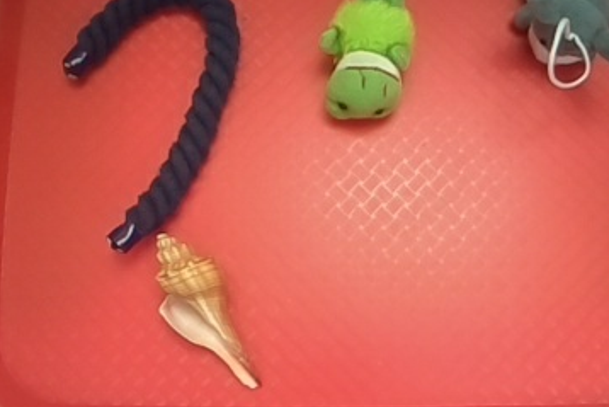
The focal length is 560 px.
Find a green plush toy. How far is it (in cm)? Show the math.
Location: (369, 45)
Endpoints: (320, 41), (414, 41)
Size in pixels = 414 - 320 = 94 px
Actual size ≈ 4.6 cm
Depth = focal length * actual size / size in pixels = 560 * 4.6 / 94 = 27.4 cm
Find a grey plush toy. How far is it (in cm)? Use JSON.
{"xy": [574, 22], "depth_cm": 25.1}
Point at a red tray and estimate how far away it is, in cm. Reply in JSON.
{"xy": [528, 303], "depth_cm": 28.5}
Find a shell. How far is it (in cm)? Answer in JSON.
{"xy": [201, 310], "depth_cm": 26.0}
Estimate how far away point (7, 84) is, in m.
0.286
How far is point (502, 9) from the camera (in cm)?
29.8
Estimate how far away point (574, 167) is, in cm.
29.2
